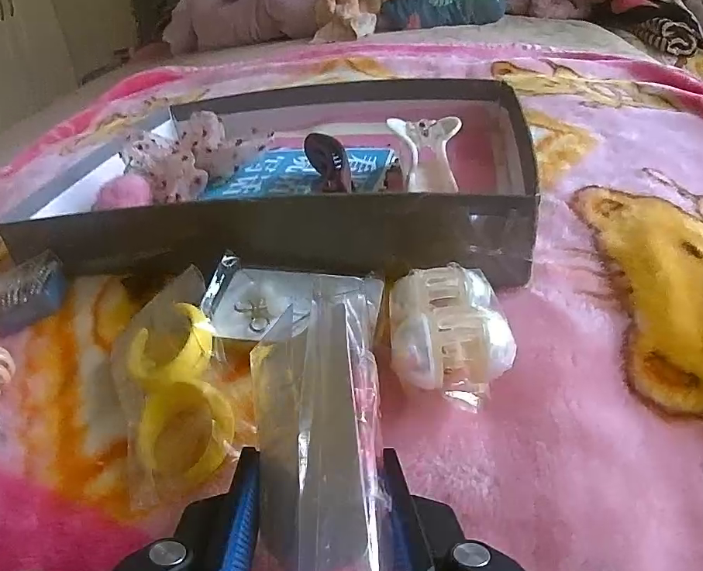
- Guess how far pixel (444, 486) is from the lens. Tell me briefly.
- Pixel (444, 486) sits about 12.6 centimeters away.
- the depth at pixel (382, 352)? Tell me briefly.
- It's 17.0 centimeters away.
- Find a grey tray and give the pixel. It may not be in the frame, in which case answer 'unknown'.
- (276, 236)
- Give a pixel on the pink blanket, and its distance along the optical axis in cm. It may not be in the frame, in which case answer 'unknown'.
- (593, 424), 13.1 centimeters
